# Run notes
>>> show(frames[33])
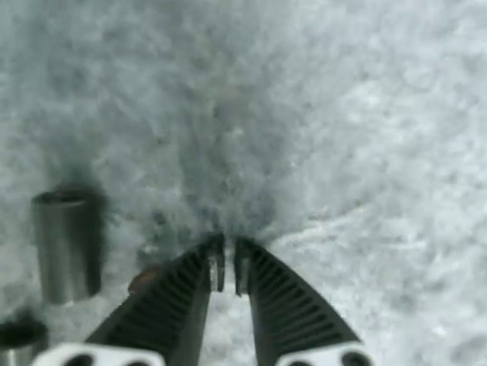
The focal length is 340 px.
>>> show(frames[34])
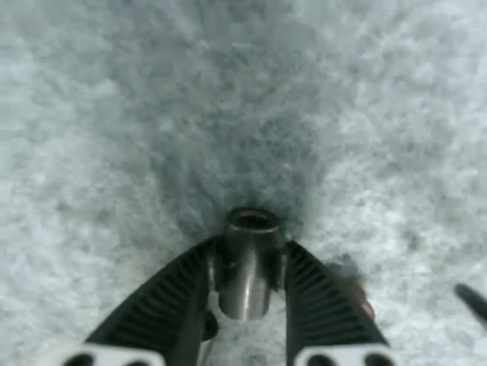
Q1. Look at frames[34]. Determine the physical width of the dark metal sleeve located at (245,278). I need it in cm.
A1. 1.8 cm

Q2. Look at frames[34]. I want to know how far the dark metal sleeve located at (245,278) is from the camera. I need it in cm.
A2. 10.6 cm

